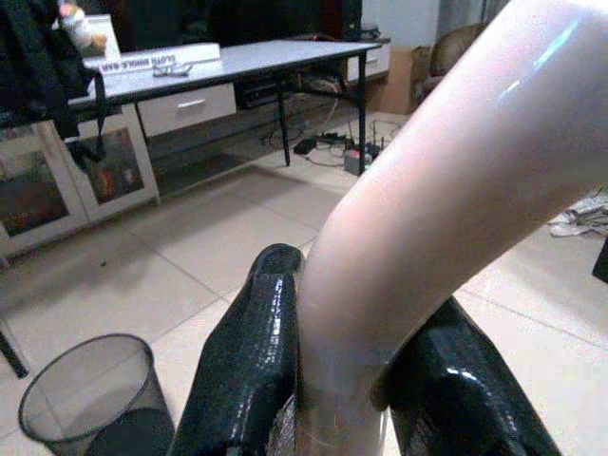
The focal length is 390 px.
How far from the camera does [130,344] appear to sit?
2.629 feet

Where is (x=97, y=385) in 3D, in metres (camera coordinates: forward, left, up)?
(0.834, 0.445, -0.348)

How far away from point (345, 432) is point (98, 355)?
885 millimetres

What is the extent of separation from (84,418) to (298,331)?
985 mm

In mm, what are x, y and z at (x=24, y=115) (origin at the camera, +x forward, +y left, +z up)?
(806, 583, 228)

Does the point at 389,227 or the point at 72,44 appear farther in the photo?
the point at 72,44

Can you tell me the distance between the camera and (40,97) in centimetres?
78.0

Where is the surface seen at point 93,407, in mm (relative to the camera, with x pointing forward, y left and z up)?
(844, 458, -400)

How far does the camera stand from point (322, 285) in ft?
0.205

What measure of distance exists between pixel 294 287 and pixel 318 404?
2.2 cm

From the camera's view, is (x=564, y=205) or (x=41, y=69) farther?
(x=41, y=69)

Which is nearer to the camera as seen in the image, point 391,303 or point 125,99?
point 391,303

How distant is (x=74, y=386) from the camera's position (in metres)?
0.799

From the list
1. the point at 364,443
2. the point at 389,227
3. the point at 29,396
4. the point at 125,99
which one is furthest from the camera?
the point at 125,99

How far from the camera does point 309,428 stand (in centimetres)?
7.5

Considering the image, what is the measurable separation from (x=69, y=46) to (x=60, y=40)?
32 millimetres

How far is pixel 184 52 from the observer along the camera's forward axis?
1296 mm

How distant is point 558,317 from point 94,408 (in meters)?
1.178

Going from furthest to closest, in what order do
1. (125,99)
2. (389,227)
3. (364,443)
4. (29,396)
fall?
(125,99)
(29,396)
(364,443)
(389,227)

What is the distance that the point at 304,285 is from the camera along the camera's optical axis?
0.066m

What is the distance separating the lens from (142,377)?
2.776 ft

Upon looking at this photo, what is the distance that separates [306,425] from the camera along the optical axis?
0.075 metres
